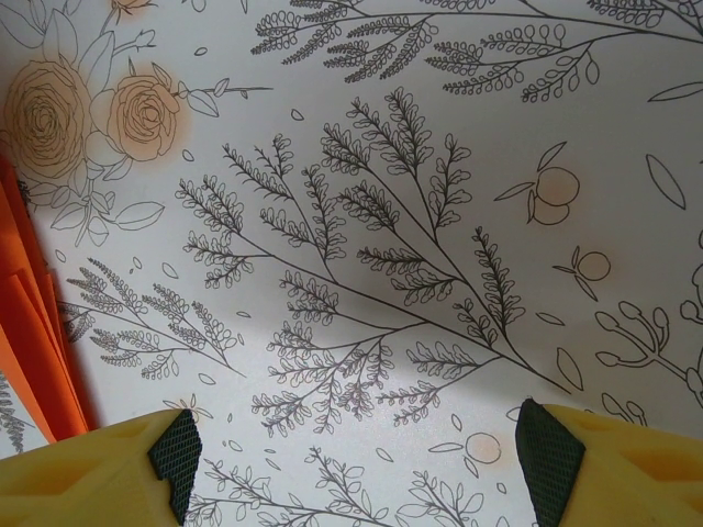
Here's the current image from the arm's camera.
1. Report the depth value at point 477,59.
10.1 cm
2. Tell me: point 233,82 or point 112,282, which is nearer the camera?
point 233,82
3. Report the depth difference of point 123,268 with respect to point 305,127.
2.7 cm
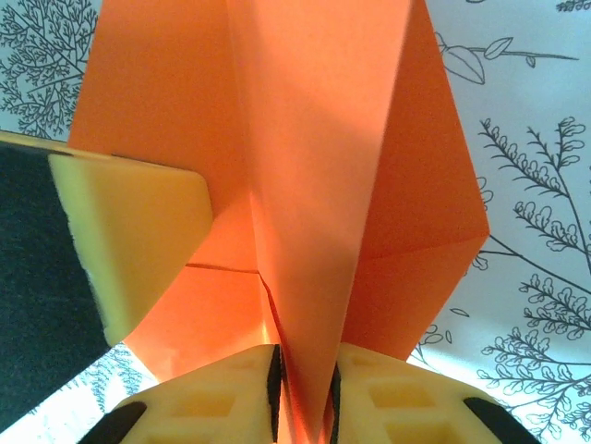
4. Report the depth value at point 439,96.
8.8 cm
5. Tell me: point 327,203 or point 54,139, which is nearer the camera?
point 327,203
